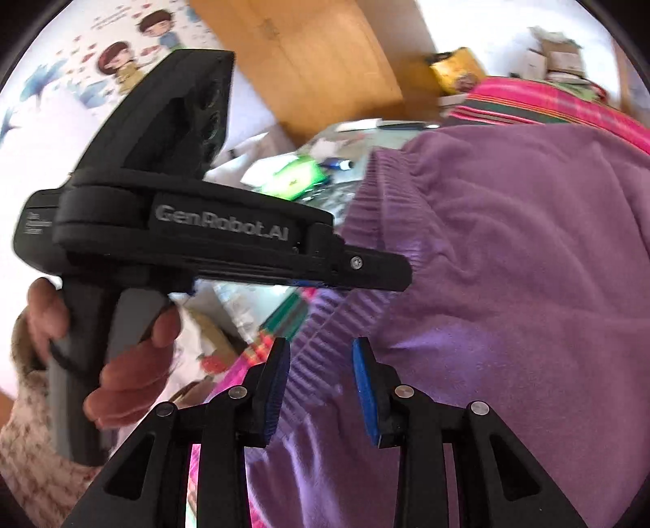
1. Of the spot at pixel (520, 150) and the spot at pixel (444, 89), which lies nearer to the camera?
spot at pixel (520, 150)
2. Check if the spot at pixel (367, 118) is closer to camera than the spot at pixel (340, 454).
no
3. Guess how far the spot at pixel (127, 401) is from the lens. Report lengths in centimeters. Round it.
8
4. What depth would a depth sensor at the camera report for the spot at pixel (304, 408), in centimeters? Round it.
12
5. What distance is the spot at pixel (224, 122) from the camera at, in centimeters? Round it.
12
